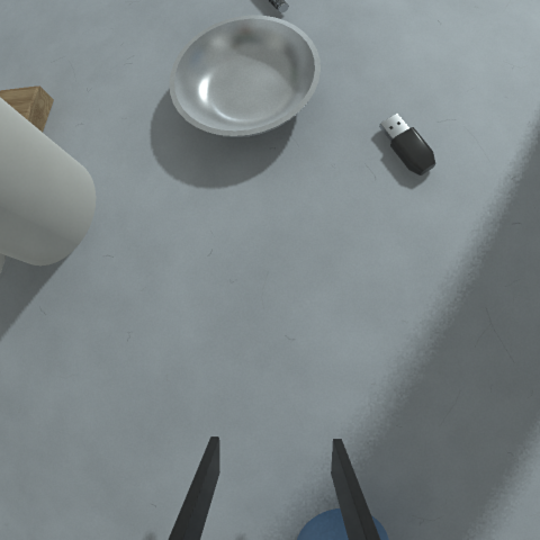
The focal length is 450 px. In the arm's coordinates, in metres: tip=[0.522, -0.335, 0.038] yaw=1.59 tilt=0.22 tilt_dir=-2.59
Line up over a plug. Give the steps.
Plug: at (408, 145)
Spot straight below the gripper: (290, 428)
Gap right in the image ≈ 0.061 m
Gap up in the image ≈ 0.141 m
Image right, in the arm's axes = (cos(yaw), sin(yaw)) = (cos(1.59), sin(1.59)) = (-0.019, 1.000)
Image up, in the arm's axes = (-sin(yaw), cos(yaw)) = (-1.000, -0.019)
Move = gap right × image right + gap up × image up = 0.061 × (-0.019, 1.000) + 0.141 × (-1.000, -0.019) = (-0.142, 0.058) m
Target = tip + move = (0.522, -0.335) + (-0.142, 0.058) = (0.380, -0.277) m
Distance to move = √((-0.142)² + 0.058²) = 0.153 m
Lined up before moving (within 0.02 m)? 0.153 ≥ 0.02, so no
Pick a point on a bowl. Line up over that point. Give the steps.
Bowl: at (244, 75)
Spot straight below the gripper: (290, 428)
Gap right in the image ≈ -0.027 m
Gap up in the image ≈ 0.193 m
Image right, in the arm's axes = (cos(yaw), sin(yaw)) = (cos(1.59), sin(1.59)) = (-0.019, 1.000)
Image up, in the arm's axes = (-sin(yaw), cos(yaw)) = (-1.000, -0.019)
Move = gap right × image right + gap up × image up = -0.027 × (-0.019, 1.000) + 0.193 × (-1.000, -0.019) = (-0.192, -0.031) m
Target = tip + move = (0.522, -0.335) + (-0.192, -0.031) = (0.330, -0.366) m
Distance to move = √((-0.192)² + (-0.031)²) = 0.194 m
Lined up before moving (within 0.02 m)? 0.194 ≥ 0.02, so no
